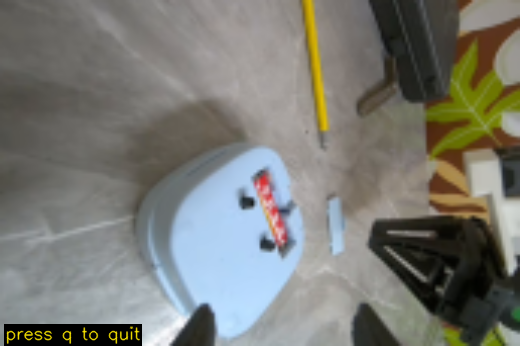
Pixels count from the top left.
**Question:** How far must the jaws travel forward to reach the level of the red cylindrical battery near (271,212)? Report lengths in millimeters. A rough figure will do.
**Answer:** 80 millimeters

